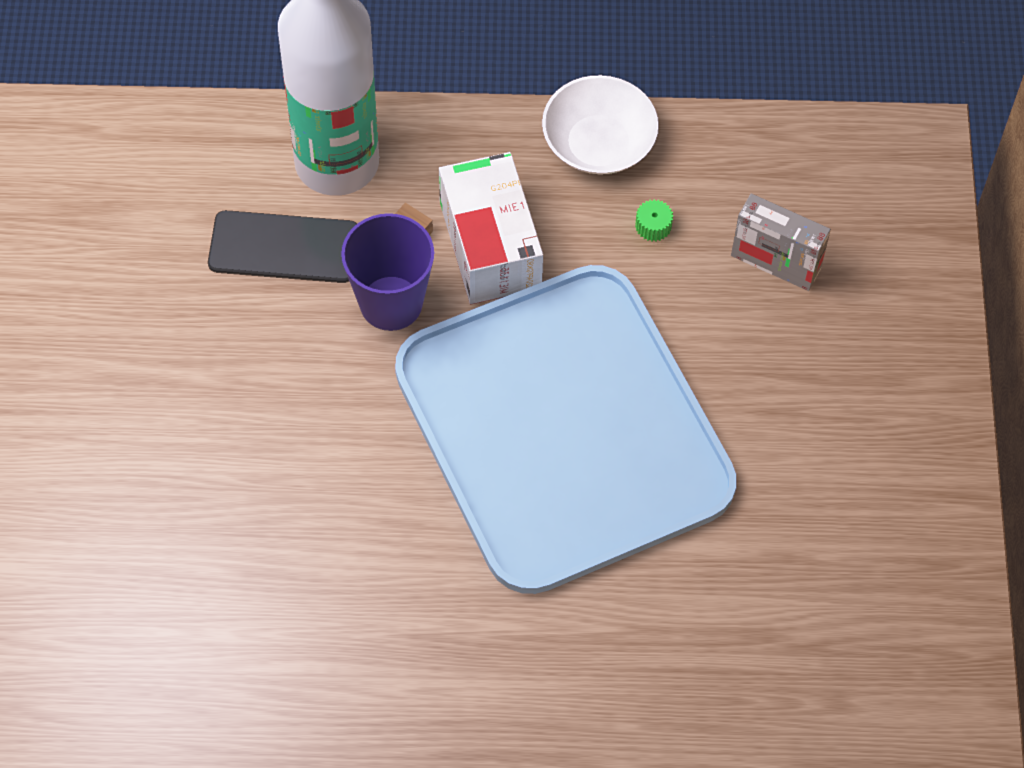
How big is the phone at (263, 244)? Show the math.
Real span ≈ 13.2 cm
Edges: (211, 240), (341, 251)
Span in pixels = √((341 − 211)² + (251 − 240)²) = 130 px
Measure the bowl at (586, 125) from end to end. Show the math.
Real span ≈ 11.8 cm
Edges: (543, 125), (657, 125)
Span in pixels = 657 − 543 = 114 px
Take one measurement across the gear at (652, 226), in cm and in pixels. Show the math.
Real span ≈ 4.1 cm
Edges: (651, 241), (656, 201)
Span in pixels = √((656 − 651)² + (241 − 201)²) = 40 px
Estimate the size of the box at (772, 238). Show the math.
Real span ≈ 9.2 cm
Edges: (737, 223), (822, 261)
Span in pixels = √((822 − 737)² + (261 − 223)²) = 93 px
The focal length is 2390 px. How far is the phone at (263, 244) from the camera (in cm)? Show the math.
Distance = focal length × real span / span in pixels = 2390 × 13.2 / 130 = 242.7 cm
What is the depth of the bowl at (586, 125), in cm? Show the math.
Distance = focal length × real span / span in pixels = 2390 × 11.8 / 114 = 247.4 cm
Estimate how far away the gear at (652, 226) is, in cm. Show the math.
Distance = focal length × real span / span in pixels = 2390 × 4.1 / 40 = 245.0 cm
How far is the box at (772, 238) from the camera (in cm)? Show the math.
Distance = focal length × real span / span in pixels = 2390 × 9.2 / 93 = 236.4 cm
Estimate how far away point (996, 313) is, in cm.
260.1
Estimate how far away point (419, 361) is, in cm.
236.4
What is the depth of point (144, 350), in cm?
236.9
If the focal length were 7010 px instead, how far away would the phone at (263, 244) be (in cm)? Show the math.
Distance = focal length × real span / span in pixels = 7010 × 13.2 / 130 = 711.8 cm
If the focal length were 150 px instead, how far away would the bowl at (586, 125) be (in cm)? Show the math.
Distance = focal length × real span / span in pixels = 150 × 11.8 / 114 = 15.5 cm
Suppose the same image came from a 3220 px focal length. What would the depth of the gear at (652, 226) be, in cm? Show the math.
Distance = focal length × real span / span in pixels = 3220 × 4.1 / 40 = 330.0 cm
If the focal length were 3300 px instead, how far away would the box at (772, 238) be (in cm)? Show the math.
Distance = focal length × real span / span in pixels = 3300 × 9.2 / 93 = 326.5 cm
